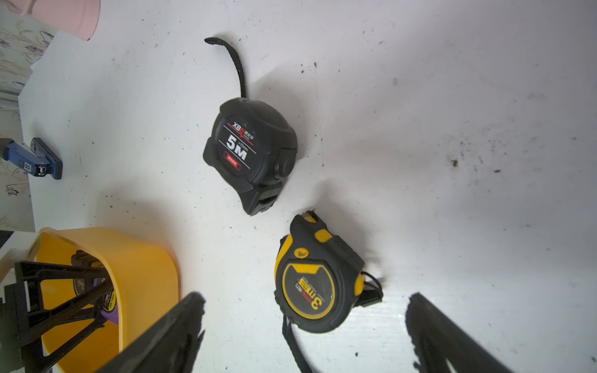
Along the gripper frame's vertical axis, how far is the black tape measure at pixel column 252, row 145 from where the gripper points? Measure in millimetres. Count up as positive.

45

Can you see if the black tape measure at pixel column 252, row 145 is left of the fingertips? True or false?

true

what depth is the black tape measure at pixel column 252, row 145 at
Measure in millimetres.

148

